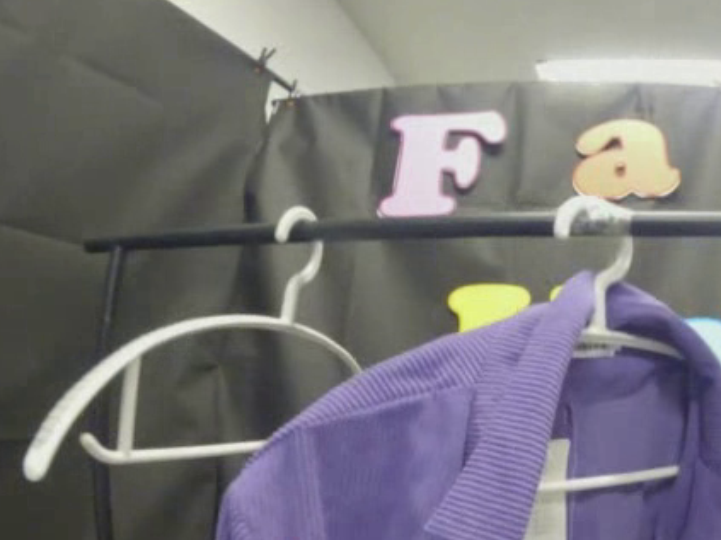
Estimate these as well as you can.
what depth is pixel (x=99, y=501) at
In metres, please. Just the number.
0.473
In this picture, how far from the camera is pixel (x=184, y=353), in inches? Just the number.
42.1
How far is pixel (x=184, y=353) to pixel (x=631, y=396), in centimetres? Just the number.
94.2
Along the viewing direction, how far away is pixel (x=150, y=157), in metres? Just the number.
1.107
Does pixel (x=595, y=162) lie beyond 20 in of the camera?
Yep
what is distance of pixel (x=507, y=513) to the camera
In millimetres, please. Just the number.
204
